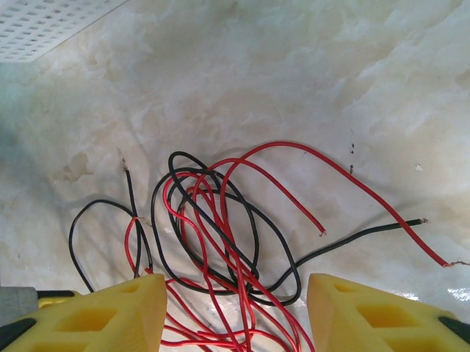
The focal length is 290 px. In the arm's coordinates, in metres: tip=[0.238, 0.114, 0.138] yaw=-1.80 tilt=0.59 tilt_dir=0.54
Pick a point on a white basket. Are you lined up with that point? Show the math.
White basket: at (34, 26)
Going straight down, the gripper lands at: (310, 221)
Offset right in the picture ≈ -0.219 m
Offset up in the picture ≈ 0.160 m
Picture right, in the arm's axes = (cos(yaw), sin(yaw)) = (cos(-1.80), sin(-1.80)) = (-0.227, -0.974)
Picture up, in the arm's axes = (-sin(yaw), cos(yaw)) = (0.974, -0.227)
Move = offset right × picture right + offset up × picture up = -0.219 × (-0.227, -0.974) + 0.160 × (0.974, -0.227) = (0.206, 0.177) m
New position = tip + move = (0.238, 0.114) + (0.206, 0.177) = (0.444, 0.291) m
Length of the move = √(0.206² + 0.177²) = 0.272 m
Lined up (within 0.02 m)? 0.272 ≥ 0.02, so no
